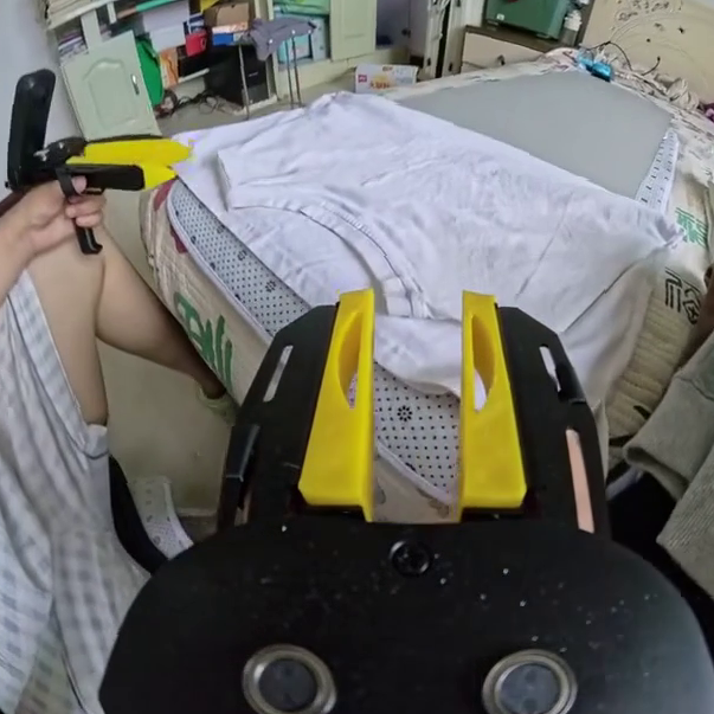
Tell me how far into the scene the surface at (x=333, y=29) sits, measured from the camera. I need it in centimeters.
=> 177.7cm.
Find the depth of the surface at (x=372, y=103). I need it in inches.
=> 20.7in.
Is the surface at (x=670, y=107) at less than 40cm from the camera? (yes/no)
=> No.
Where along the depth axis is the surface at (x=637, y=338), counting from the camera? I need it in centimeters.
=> 26.0cm.
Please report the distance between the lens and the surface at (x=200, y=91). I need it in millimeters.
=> 2083mm.
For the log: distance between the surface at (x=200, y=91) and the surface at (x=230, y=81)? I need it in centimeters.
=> 61.4cm.
